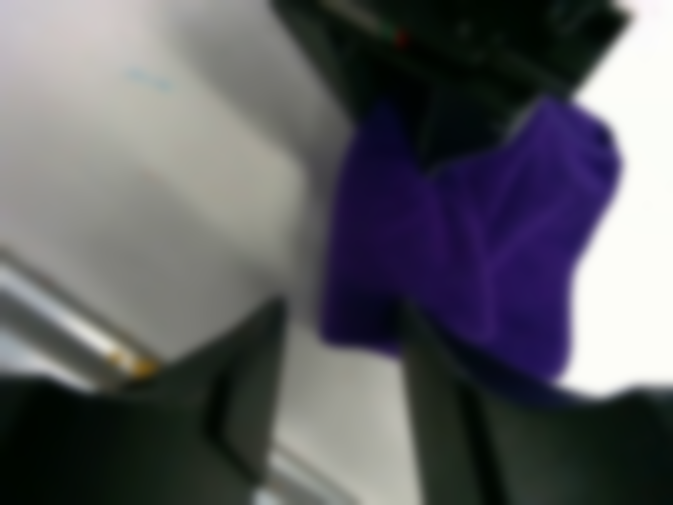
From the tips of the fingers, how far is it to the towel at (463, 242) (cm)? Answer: approximately 5.6cm
